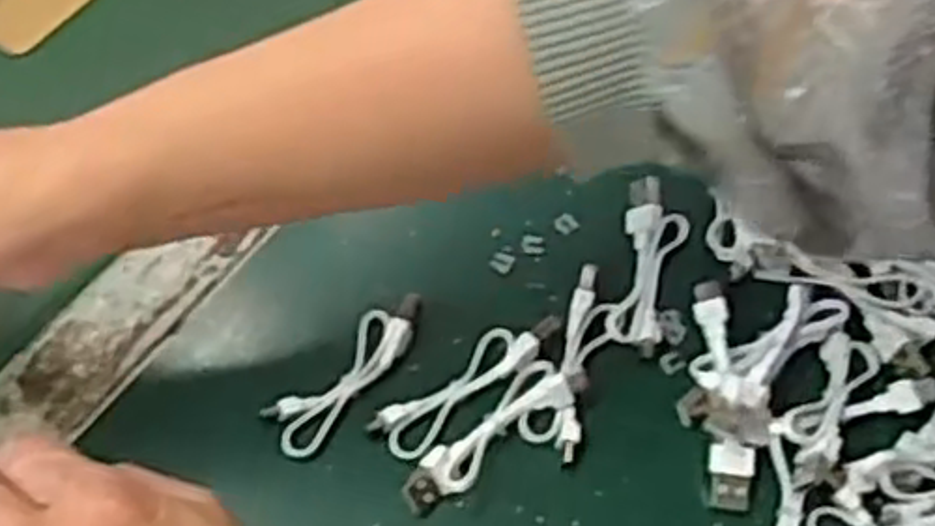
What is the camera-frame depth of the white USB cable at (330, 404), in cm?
43.1
